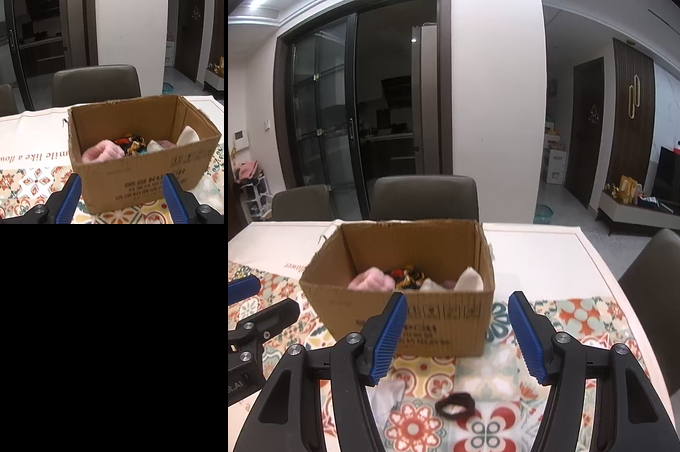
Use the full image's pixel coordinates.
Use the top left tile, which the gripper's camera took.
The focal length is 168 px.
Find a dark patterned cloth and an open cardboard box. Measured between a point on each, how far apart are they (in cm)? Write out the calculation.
Dark patterned cloth: pixel (130, 143), depth ~ 34.2 cm
Open cardboard box: pixel (143, 180), depth ~ 24.5 cm
Offset across the image ~ 5.2 cm
Depth offset = 34.2 - 24.5 = 9.7 cm
Total distance = sqrt(offset across the image**2 + depth offset**2) = sqrt(5.2**2 + 9.7**2) = 11.0 cm
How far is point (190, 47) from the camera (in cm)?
264.4
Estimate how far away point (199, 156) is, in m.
0.246
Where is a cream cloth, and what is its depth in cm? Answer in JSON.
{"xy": [189, 135], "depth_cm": 30.5}
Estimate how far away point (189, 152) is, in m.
0.231
